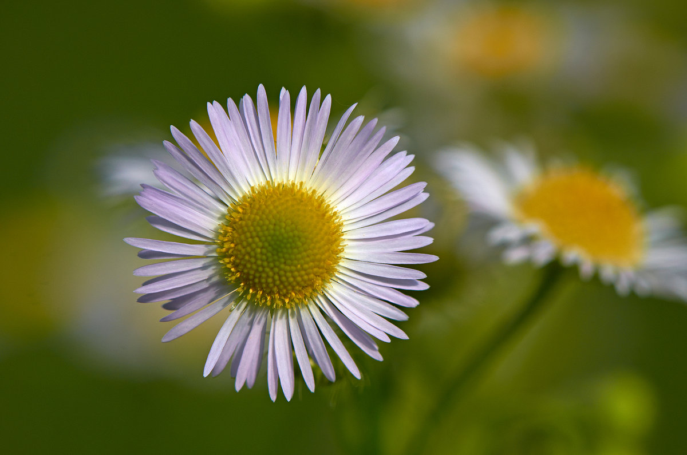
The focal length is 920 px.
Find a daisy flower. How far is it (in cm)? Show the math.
Position in the image: (284, 239)
Edges: (216, 102), (356, 376)
Apparent size = √((356 − 216)² + (376 − 102)²) = 308 px
True size ≈ 2.0 cm
Depth = focal length × true size / apparent size = 920 × 2.0 / 308 = 6.0 cm
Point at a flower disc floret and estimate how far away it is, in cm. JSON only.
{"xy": [280, 244], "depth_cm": 6.1}
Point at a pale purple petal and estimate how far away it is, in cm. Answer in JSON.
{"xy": [297, 133], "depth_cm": 5.9}
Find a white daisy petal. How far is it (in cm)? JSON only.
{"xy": [284, 353], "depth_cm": 5.7}
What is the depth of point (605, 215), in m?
0.085
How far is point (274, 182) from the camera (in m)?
0.062
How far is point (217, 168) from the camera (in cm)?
5.9
